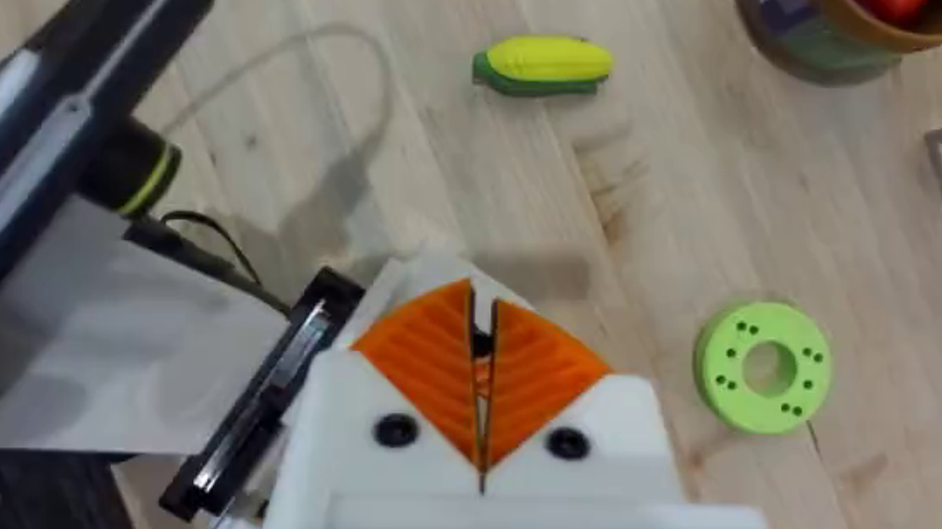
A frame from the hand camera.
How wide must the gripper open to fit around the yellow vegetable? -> 3.7 centimeters
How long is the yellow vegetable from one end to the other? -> 9.2 centimeters
